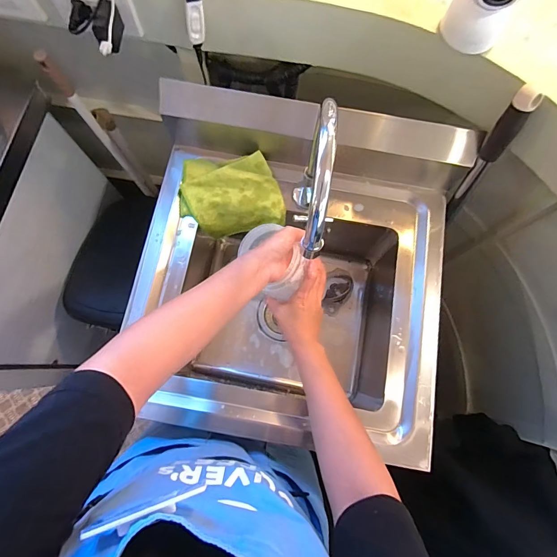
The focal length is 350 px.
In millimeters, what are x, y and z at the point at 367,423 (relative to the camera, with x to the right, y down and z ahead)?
(137, 222, 530)

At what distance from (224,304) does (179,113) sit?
35.4 cm

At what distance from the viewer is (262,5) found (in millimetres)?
472

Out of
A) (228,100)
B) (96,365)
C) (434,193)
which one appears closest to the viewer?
(96,365)

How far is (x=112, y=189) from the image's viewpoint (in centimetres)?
98.6

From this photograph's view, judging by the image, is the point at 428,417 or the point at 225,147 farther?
the point at 225,147

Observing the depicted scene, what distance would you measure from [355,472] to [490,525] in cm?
29.8

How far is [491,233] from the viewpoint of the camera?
2.360 feet

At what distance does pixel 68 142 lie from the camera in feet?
2.58

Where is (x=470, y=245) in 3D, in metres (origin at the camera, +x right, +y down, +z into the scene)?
(0.427, -0.074, 0.767)

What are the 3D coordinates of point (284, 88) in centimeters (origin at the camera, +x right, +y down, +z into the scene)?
(1.2, -33.9, 61.5)

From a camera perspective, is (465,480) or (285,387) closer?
(465,480)

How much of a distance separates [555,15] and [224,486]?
1039 mm

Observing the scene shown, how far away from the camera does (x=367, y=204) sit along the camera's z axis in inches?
24.42

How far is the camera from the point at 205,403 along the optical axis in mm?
531

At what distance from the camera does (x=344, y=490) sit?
0.37 metres

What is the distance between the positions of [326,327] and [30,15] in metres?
0.75

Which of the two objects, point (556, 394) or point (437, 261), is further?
point (556, 394)

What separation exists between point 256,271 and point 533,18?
81.7 cm

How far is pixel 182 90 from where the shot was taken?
1.765 feet

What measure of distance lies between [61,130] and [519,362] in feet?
3.73

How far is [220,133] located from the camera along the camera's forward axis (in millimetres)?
603

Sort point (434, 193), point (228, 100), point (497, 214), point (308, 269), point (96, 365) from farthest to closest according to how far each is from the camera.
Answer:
1. point (497, 214)
2. point (434, 193)
3. point (228, 100)
4. point (308, 269)
5. point (96, 365)
